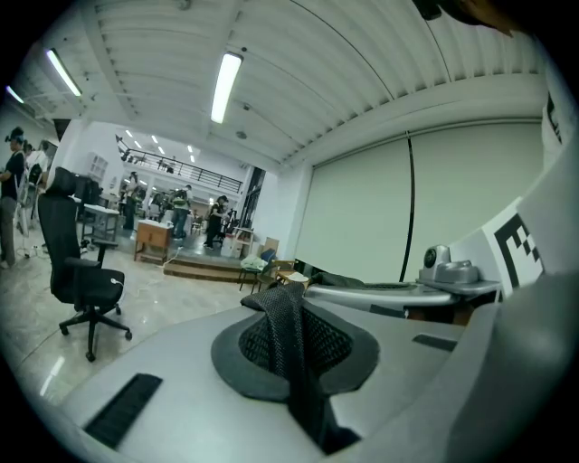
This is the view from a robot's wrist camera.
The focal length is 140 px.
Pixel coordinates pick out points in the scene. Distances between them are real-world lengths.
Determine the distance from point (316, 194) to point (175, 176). About 19.2 feet, straight-line.
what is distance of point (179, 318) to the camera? Depth: 3.3 feet.
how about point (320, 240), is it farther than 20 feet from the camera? Nope.
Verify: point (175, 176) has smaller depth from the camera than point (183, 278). Nope.
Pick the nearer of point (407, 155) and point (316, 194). Point (407, 155) is closer to the camera.
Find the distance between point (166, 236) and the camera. 6.5 feet, roughly.
